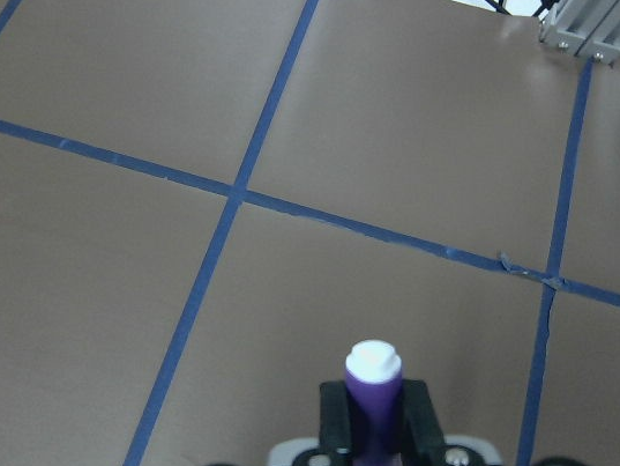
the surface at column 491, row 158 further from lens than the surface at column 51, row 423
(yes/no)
yes

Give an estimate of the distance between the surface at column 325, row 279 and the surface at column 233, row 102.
about 6.3 inches

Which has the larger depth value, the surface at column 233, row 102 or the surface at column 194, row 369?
the surface at column 233, row 102

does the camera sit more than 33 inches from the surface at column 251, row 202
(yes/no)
no

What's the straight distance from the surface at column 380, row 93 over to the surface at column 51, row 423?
about 13.2 inches

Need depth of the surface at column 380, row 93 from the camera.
about 17.1 inches

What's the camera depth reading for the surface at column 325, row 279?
about 15.4 inches

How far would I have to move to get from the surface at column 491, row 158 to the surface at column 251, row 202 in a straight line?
about 7.5 inches

